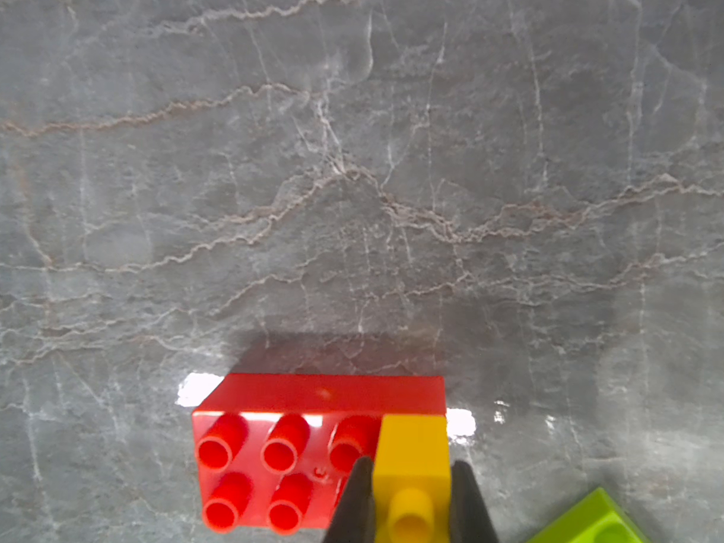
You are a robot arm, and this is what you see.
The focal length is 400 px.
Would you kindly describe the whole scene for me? A gripper at the bottom of the view is holding a yellow toy brick over a grey, marble-like surface with pale veins. A red studded brick lies just beside it, and part of a green brick shows in the bottom right corner. The rest of the surface is clear.
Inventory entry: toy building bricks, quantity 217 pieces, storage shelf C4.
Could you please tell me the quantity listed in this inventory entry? The listed quantity is 217 pieces.
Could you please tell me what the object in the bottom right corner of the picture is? A bright green toy brick
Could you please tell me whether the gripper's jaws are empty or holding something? The gripper's jaws are holding something yellow.
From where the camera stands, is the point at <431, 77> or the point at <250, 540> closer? The point at <431, 77> and the point at <250, 540> differ in depth, and the closer of them is the point at <431, 77>.
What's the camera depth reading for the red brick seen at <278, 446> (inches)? The scene depth at the red brick seen at <278, 446> is 4.0 inches.
